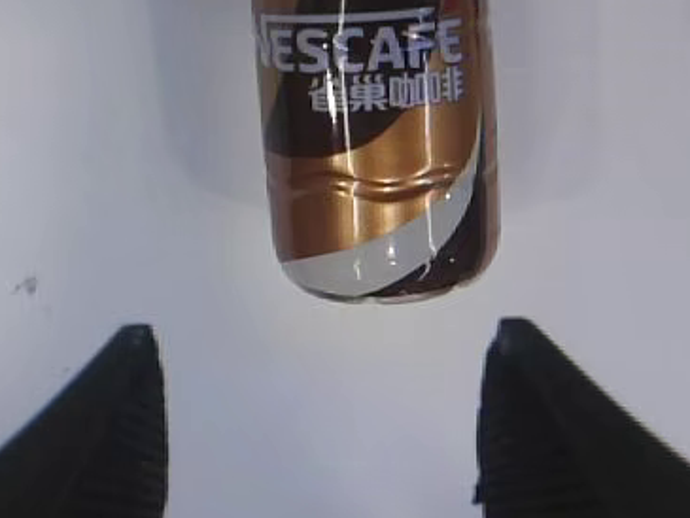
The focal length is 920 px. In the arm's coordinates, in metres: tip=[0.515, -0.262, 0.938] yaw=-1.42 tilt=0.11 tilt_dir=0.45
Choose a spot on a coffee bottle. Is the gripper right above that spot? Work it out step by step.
Coffee bottle: at (371, 38)
Going straight down, the gripper lands at: (322, 137)
Gap right in the picture ≈ 0.011 m
Gap up in the picture ≈ 0.023 m
Picture right, in the arm's axes = (cos(yaw), sin(yaw)) = (cos(-1.42), sin(-1.42)) = (0.150, -0.989)
Picture up, in the arm's axes = (-sin(yaw), cos(yaw)) = (0.989, 0.150)
Move = gap right × picture right + gap up × picture up = 0.011 × (0.150, -0.989) + 0.023 × (0.989, 0.150) = (0.024, -0.007) m
Goal = tip + move = (0.515, -0.262) + (0.024, -0.007) = (0.539, -0.269) m
Distance to move = √(0.024² + (-0.007)²) = 0.025 m
Lined up (within 0.02 m)? 0.025 ≥ 0.02, so no
